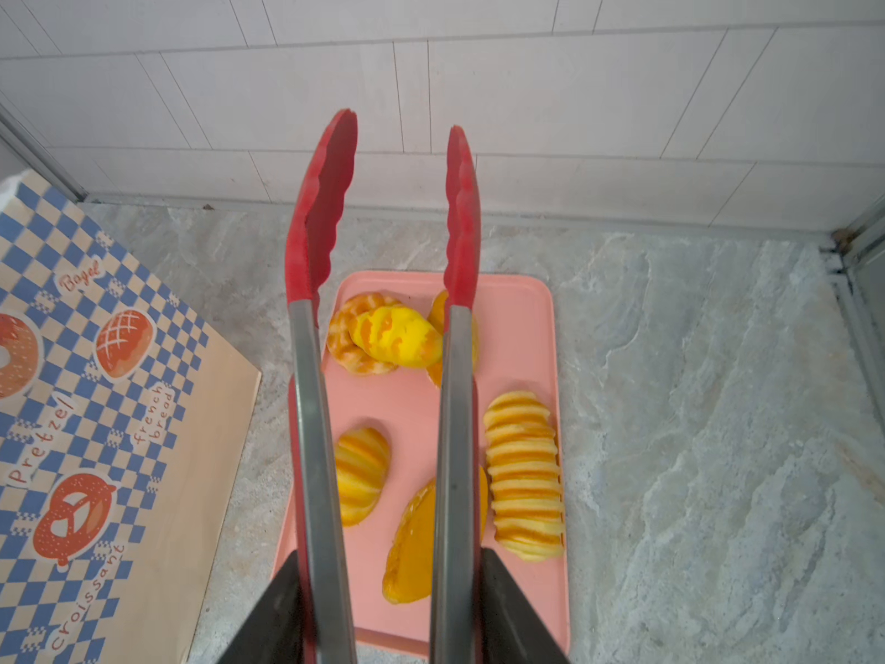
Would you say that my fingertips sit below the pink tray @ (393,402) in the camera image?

yes

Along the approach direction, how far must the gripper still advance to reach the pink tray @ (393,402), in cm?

29.5 centimetres

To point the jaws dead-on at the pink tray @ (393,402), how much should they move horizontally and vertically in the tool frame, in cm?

0.8 centimetres to the right and 14.5 centimetres down

